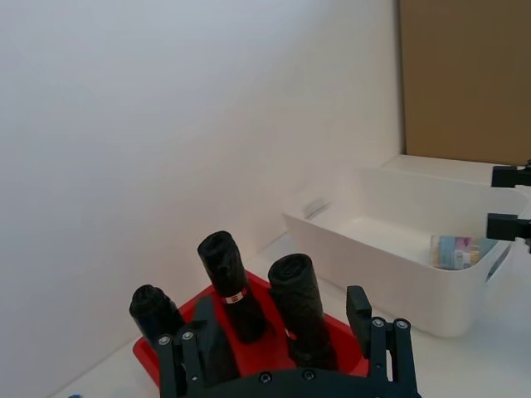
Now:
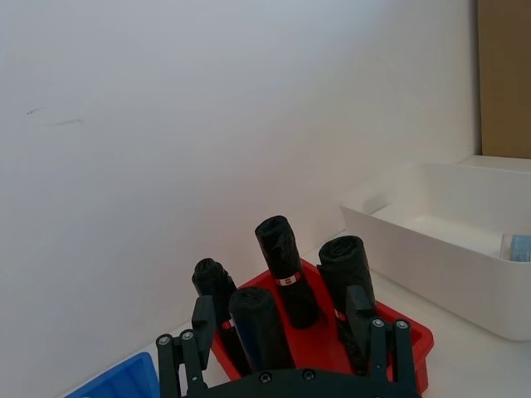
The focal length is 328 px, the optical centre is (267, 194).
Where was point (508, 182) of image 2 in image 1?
[434, 186]
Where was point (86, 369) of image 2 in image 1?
out of view
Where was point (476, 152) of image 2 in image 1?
[401, 152]
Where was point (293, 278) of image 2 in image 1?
[239, 295]
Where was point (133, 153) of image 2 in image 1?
[51, 166]
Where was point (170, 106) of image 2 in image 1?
[94, 111]
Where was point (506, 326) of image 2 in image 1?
[438, 326]
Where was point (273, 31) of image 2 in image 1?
[208, 31]
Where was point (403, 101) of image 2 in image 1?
[338, 104]
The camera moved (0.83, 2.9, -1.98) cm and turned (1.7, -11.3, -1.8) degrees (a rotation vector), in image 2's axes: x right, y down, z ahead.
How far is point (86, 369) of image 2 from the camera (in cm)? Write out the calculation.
Same point in image 1: out of view, so can't triangulate
Depth ~ 47.3 cm
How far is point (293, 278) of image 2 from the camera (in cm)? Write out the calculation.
Same point in image 1: (239, 295)
Lens distortion: small
With the camera's turn undone = (239, 295) rotated by (-1.7, 11.3, 1.8) degrees = (301, 306)
Parallax in y = 306 - 278 = 28 px
Pixels from centre = 306 - 194 = 112 px
Depth = (focal length * move down - pixels from centre * move ahead) / parallax = (328 * 2.9 - 112 * (-1.98)) / 28 = (951.2 - (-221.76)) / 28 = 1172.96 / 28 = 41.9 cm
